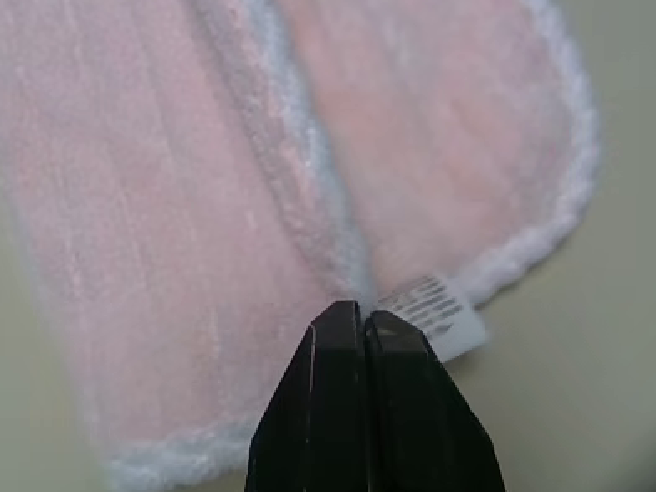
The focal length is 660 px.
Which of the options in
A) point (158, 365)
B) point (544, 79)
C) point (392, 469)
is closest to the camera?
point (392, 469)

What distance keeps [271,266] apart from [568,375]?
0.09 meters

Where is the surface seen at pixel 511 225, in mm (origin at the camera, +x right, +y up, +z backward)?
(50, 5, -185)

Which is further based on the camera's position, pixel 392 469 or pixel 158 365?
pixel 158 365

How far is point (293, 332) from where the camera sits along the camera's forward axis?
147 millimetres

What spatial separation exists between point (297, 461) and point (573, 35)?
0.542 ft

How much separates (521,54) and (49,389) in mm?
155

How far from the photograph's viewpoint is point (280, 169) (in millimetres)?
148

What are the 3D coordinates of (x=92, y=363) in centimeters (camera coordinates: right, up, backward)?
(-5.4, -2.7, -14.7)

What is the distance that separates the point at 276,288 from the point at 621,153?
11.6 cm

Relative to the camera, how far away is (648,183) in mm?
200

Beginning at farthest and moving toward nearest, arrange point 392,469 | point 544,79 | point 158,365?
1. point 544,79
2. point 158,365
3. point 392,469

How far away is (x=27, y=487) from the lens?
0.462ft

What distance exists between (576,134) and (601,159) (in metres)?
0.01

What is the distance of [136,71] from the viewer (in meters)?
0.15

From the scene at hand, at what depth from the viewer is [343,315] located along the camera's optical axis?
0.388 ft

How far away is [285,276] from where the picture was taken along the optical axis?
148 millimetres

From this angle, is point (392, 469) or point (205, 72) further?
point (205, 72)

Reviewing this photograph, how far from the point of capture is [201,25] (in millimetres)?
151

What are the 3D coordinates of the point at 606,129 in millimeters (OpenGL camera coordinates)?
(81, 34, -199)

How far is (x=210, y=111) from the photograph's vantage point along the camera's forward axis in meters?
0.15

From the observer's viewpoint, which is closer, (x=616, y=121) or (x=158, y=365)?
(x=158, y=365)

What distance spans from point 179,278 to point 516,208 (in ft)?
0.32
